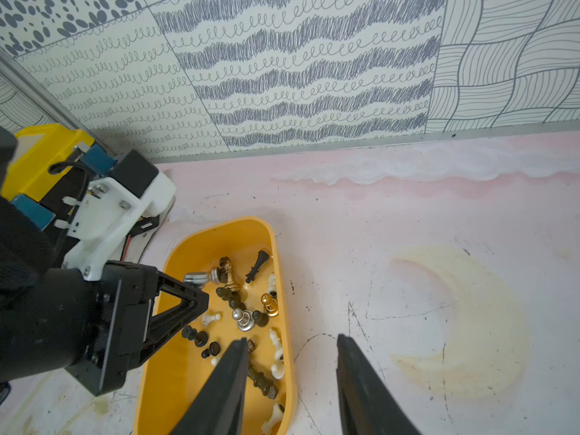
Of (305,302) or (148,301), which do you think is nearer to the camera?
(148,301)

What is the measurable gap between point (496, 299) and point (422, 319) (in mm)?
80

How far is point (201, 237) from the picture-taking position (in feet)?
1.177

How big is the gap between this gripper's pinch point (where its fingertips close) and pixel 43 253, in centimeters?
13.7

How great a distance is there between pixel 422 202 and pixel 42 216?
23.93 inches

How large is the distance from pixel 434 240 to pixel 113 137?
74.7 cm

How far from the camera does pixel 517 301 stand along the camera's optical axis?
0.860ft

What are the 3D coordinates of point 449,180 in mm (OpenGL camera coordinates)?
(235, 51, -360)

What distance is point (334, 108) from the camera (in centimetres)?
43.8

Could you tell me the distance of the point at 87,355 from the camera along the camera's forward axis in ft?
0.488

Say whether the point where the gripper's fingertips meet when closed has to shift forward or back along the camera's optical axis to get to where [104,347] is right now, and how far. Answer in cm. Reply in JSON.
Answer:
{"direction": "forward", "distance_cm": 4.6}

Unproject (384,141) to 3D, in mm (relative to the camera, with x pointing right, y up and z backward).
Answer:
(177, 134, -459)

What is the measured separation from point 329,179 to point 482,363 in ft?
0.962

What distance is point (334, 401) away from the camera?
0.260m

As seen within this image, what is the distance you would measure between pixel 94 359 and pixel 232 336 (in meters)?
0.196

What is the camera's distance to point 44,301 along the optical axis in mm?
134

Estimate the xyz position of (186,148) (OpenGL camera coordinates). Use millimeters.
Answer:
(-257, 162, -600)

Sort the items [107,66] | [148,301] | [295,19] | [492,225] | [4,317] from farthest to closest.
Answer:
[107,66] > [295,19] > [492,225] > [148,301] > [4,317]

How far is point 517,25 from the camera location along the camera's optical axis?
11.89 inches

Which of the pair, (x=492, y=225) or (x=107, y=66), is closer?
(x=492, y=225)

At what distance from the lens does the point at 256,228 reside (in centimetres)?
35.1

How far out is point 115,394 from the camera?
0.329m

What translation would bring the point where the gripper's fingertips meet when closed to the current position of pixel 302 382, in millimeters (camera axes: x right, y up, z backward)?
(14, -124, -181)

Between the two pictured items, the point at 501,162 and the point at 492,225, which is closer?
the point at 492,225

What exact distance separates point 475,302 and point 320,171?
28.0 centimetres

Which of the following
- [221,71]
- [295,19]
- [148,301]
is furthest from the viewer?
[221,71]

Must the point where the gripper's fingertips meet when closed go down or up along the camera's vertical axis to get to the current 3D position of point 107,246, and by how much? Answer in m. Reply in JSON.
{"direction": "up", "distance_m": 0.031}
